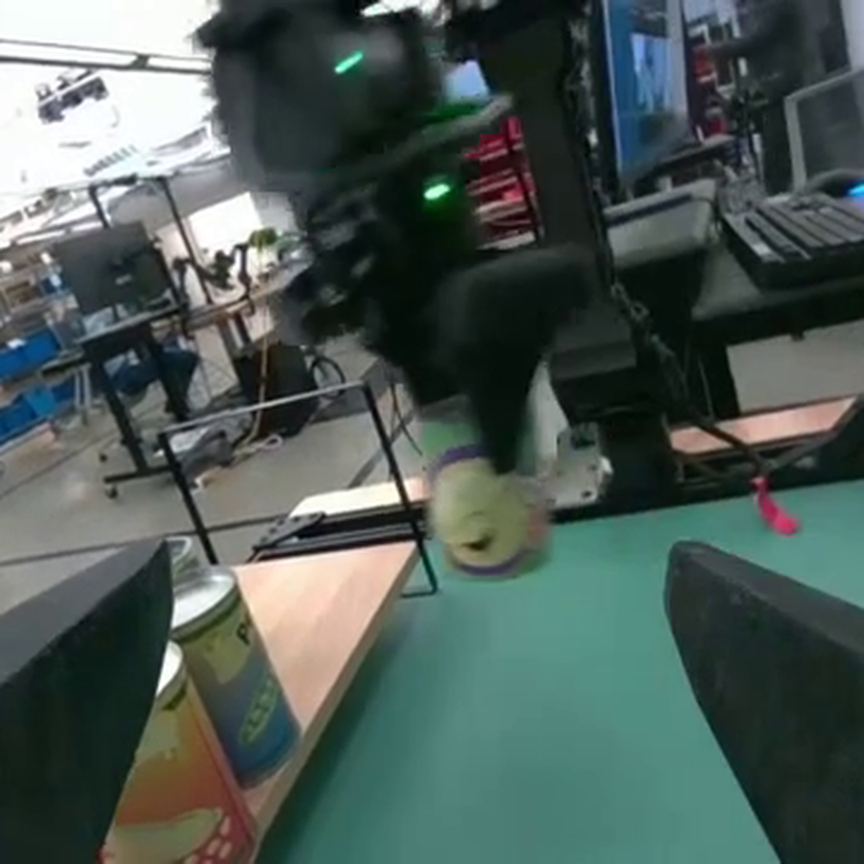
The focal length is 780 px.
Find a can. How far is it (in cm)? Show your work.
Location: (226, 658)
Edges: (194, 581), (273, 769)
Span in pixels = √((273 − 194)² + (769 − 581)²) = 204 px
Physical span ≈ 10.5 cm
Distance from the camera = focal length × physical span ÷ span in pixels = 780 × 10.5 ÷ 204 = 40.1 cm
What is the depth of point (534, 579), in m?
0.571
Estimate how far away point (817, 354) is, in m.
2.665
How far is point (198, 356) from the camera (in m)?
4.654
